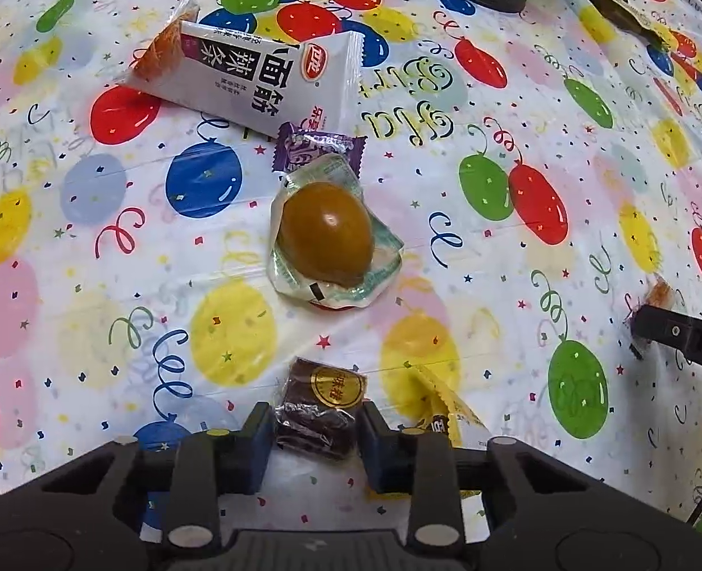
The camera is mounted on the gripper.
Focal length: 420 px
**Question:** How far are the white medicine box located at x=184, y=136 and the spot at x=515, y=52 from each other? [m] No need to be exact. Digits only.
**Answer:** white medicine box not visible

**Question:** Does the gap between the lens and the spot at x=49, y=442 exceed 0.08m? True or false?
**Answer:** true

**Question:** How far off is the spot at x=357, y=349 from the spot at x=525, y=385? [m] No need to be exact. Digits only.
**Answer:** 0.09

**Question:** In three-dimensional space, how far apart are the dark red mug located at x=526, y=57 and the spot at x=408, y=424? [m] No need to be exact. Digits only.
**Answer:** not in the image

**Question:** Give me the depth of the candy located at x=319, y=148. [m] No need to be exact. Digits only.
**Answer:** 0.19

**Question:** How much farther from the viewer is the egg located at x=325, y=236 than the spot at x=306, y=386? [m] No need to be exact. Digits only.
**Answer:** 0.02

